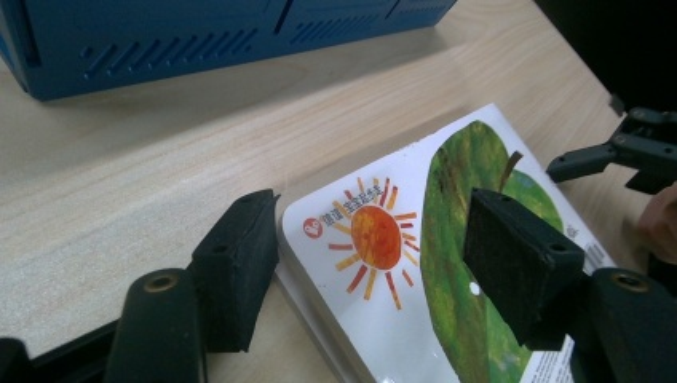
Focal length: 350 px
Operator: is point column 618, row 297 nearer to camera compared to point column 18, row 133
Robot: Yes.
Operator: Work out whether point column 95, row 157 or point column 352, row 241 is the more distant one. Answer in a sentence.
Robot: Point column 352, row 241 is further away.
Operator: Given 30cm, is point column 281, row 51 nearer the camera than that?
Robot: Yes.
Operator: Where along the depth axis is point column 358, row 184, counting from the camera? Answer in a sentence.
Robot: It's roughly 14.1cm from the lens.
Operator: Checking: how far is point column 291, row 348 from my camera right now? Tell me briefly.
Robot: Estimated at 11.0cm.
